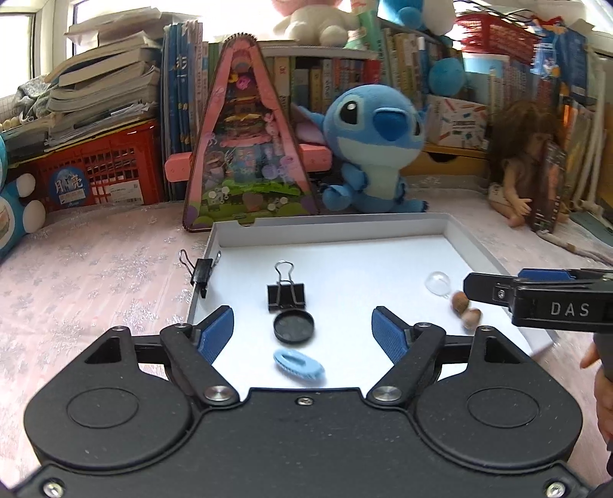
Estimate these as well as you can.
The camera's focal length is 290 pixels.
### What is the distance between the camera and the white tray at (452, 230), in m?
Looks like 0.346 meters.

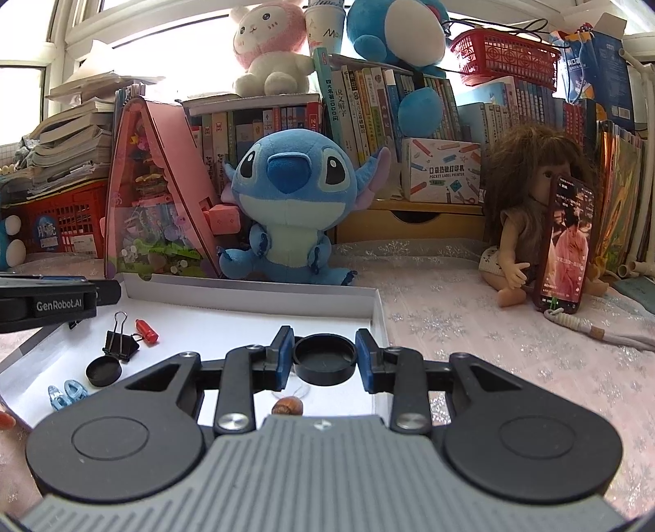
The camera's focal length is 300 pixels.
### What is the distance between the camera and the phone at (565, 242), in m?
Looks like 0.287 meters.

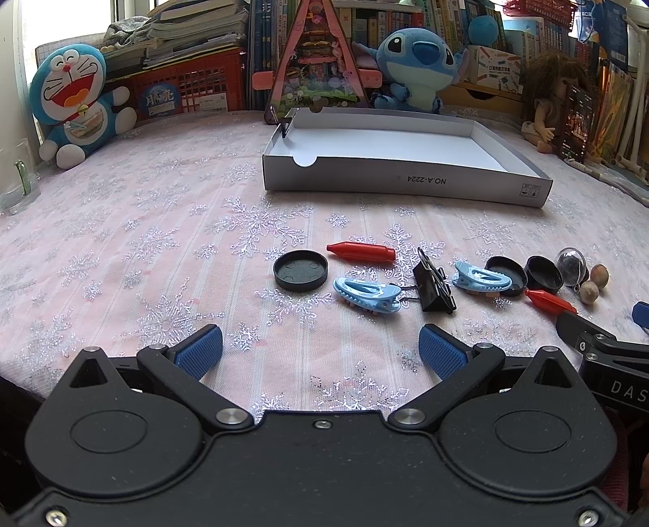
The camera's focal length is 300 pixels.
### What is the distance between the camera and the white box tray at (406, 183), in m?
Looks like 0.264 meters.

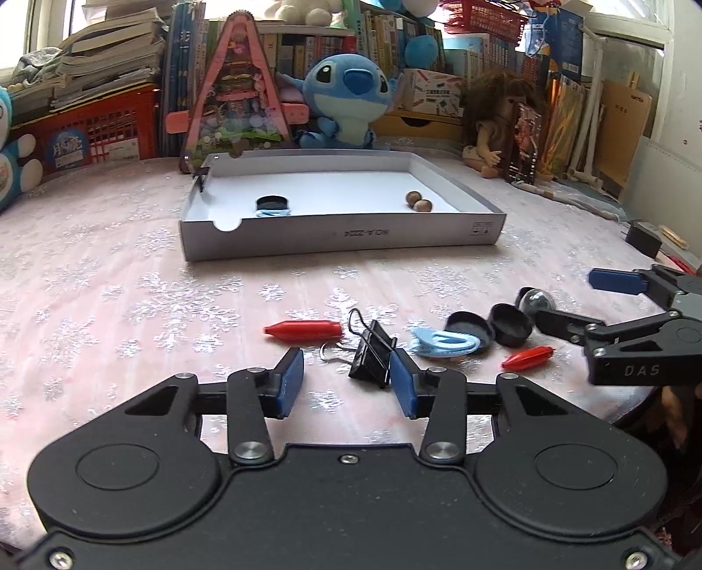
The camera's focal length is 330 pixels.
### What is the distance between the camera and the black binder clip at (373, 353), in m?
Looks like 0.169 meters.

